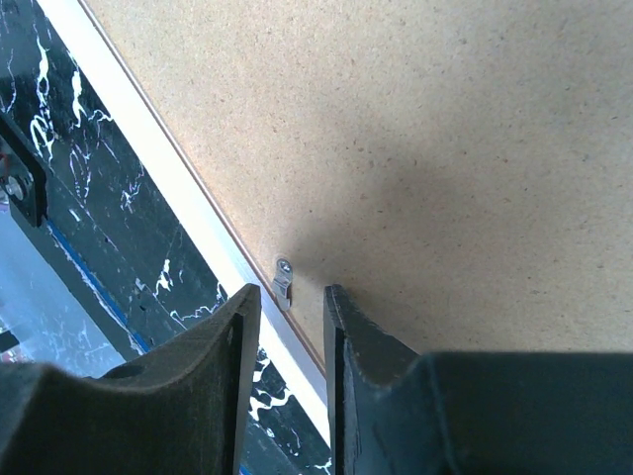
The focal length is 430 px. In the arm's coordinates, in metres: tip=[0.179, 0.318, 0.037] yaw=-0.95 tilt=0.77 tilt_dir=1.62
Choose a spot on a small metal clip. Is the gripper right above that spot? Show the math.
Small metal clip: pixel (283, 279)
Spot straight below the gripper: (310, 277)
Gap right in the image ≈ -0.013 m
Gap up in the image ≈ -0.006 m
Image right, in the arm's axes = (cos(yaw), sin(yaw)) = (cos(-0.95), sin(-0.95)) = (0.582, -0.813)
Image up, in the arm's axes = (-sin(yaw), cos(yaw)) = (0.813, 0.582)
Move = gap right · image right + gap up · image up = -0.013 · (0.582, -0.813) + (-0.006) · (0.813, 0.582) = (-0.012, 0.007) m
Target = tip + move = (0.179, 0.318) + (-0.012, 0.007) = (0.167, 0.325) m
Length of the move = √((-0.012)² + 0.007²) = 0.014 m
Lined up (within 0.02 m)? 0.014 < 0.02, so yes
